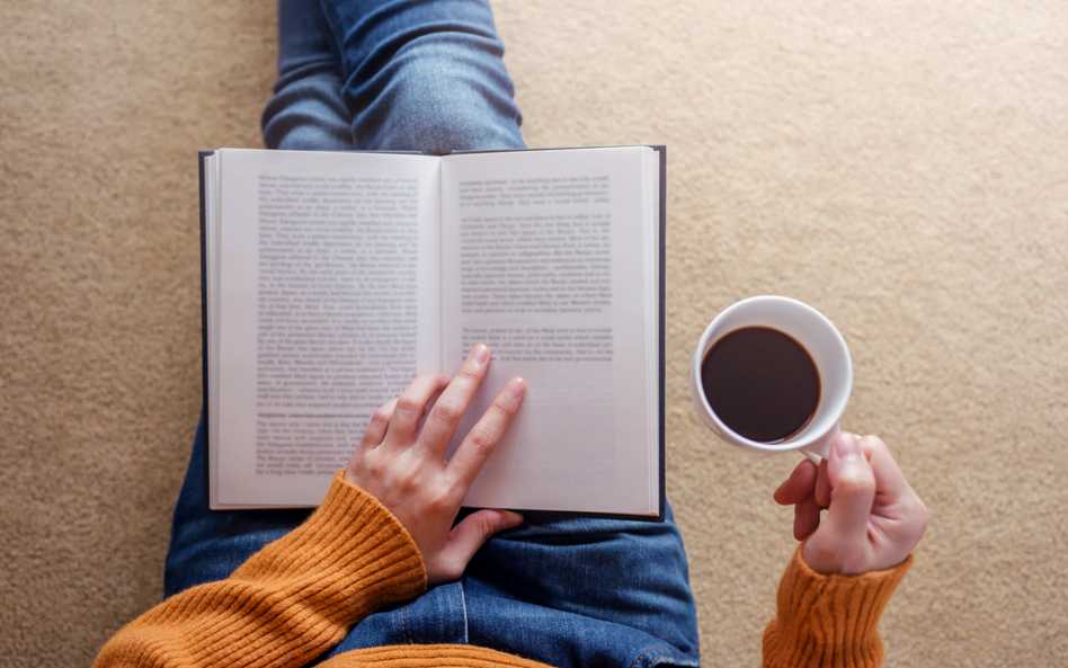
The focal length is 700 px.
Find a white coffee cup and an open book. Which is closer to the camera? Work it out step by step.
White coffee cup: at (816, 347), depth ~ 38.1 cm
Open book: at (424, 305), depth ~ 43.7 cm
Compare the depths: 38.1 < 43.7
Answer: white coffee cup
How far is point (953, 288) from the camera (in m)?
0.617
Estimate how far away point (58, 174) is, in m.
0.616
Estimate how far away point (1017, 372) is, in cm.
61.3
